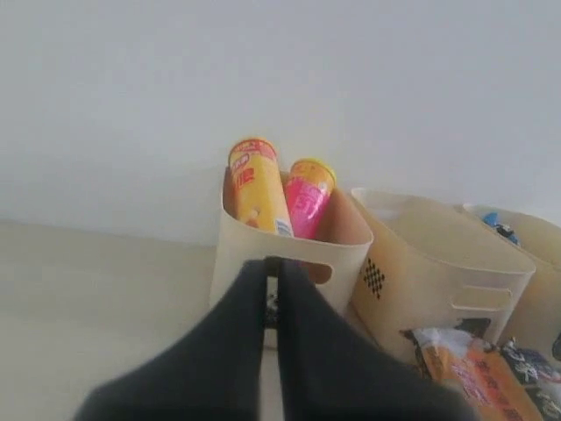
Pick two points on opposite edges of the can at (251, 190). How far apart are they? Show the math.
Actual size ≈ 6.1 cm
Endpoints: (235, 194), (281, 184)
Apparent size = sqrt((281 - 235)^2 + (194 - 184)^2) = 47 px
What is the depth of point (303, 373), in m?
0.064
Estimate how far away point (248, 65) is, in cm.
58.3
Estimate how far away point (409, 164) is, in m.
0.675
